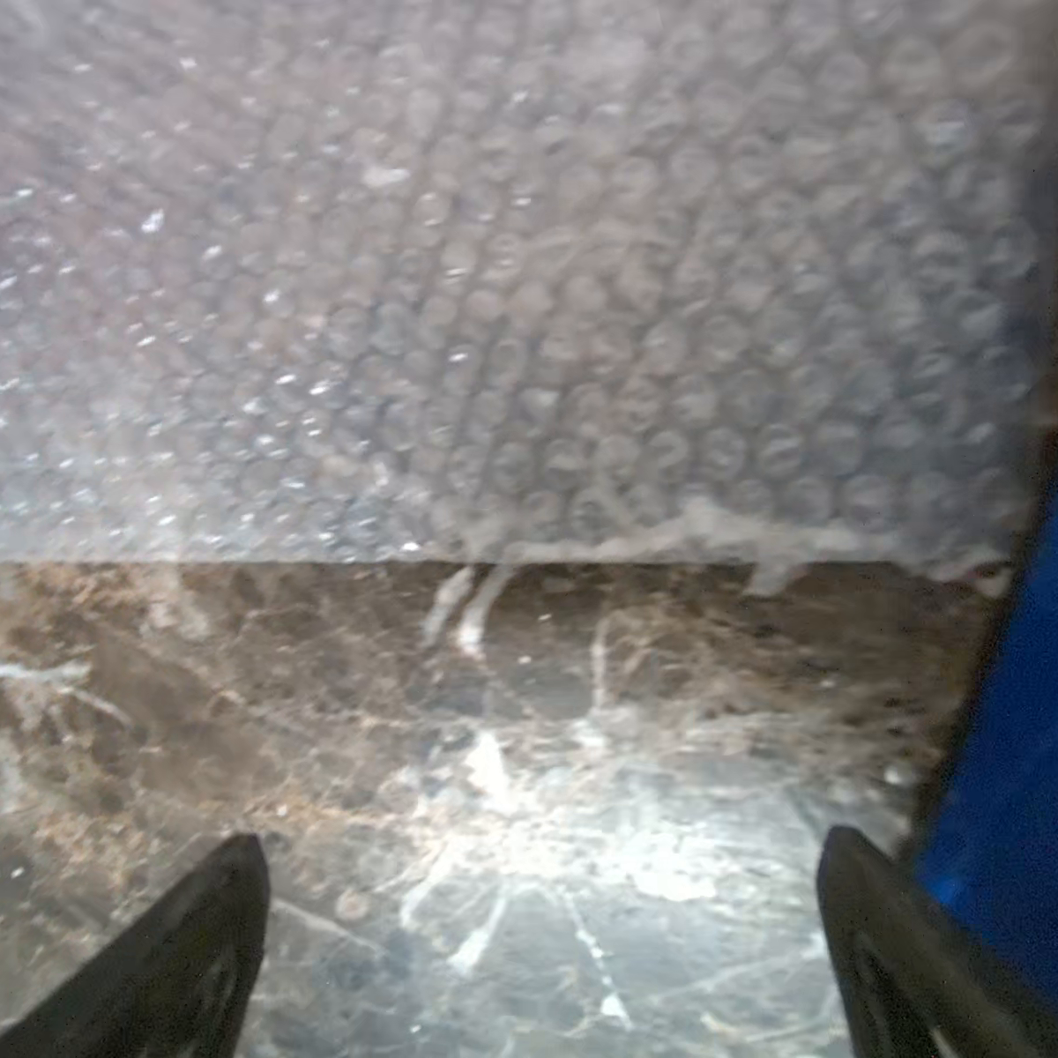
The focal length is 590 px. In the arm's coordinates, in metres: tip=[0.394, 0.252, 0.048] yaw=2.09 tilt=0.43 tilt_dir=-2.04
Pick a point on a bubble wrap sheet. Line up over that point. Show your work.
Bubble wrap sheet: pixel (524, 280)
Going straight down, the gripper lands at: (584, 758)
Gap right in the image: about -0.013 m
Gap up in the image: about 0.094 m
Image right, in the arm's axes = (cos(yaw), sin(yaw)) = (cos(2.09), sin(2.09)) = (-0.496, 0.868)
Image up, in the arm's axes = (-sin(yaw), cos(yaw)) = (-0.868, -0.496)
Move = gap right * image right + gap up * image up = -0.013 * (-0.496, 0.868) + 0.094 * (-0.868, -0.496) = (-0.075, -0.058) m
Goal = tip + move = (0.394, 0.252) + (-0.075, -0.058) = (0.319, 0.194) m
Length of the move = sqrt((-0.075)^2 + (-0.058)^2) = 0.095 m
Lined up before moving (within 0.02 m)? 0.095 >= 0.02, so no
